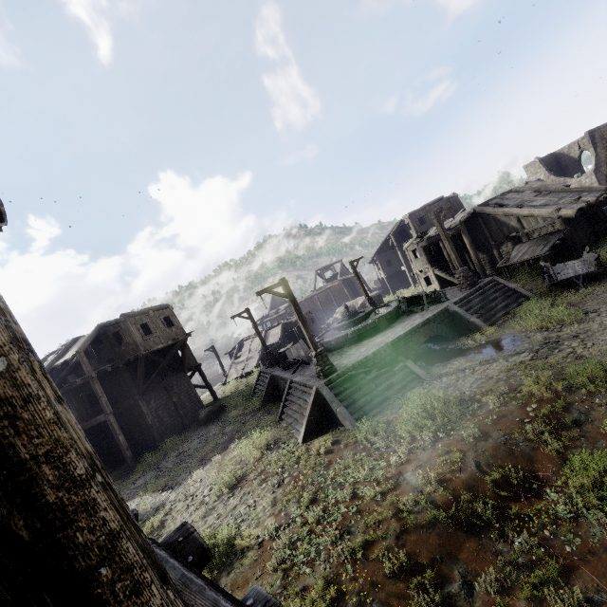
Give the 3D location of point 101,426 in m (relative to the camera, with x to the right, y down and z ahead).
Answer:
(-15.21, 9.27, 22.91)

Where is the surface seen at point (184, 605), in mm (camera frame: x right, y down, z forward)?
(-495, 1257, 1263)

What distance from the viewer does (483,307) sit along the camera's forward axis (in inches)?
602

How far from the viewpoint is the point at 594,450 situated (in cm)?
596

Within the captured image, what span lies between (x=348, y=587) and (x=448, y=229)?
24431 mm

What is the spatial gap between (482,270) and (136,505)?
26.0 m

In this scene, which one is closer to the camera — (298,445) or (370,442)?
(370,442)

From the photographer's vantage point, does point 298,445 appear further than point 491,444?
Yes

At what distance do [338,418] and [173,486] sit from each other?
333 inches

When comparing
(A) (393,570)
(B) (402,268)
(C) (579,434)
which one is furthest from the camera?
(B) (402,268)

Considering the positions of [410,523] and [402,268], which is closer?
[410,523]

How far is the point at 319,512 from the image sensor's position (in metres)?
7.64

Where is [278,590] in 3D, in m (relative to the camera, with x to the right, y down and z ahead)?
(-0.51, 5.78, 6.11)

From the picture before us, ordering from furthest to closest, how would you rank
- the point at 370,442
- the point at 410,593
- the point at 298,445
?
the point at 298,445 > the point at 370,442 > the point at 410,593

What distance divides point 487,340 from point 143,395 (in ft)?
72.2

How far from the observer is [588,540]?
4.98 m

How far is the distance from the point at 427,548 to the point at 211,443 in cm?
1434

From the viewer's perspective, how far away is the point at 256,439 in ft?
43.3

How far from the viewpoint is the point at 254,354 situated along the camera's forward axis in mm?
35406

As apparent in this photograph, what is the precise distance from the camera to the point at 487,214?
928 inches

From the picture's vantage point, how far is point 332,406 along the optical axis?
11.9 meters

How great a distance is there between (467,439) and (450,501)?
1.90 metres

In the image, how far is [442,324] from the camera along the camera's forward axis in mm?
15000
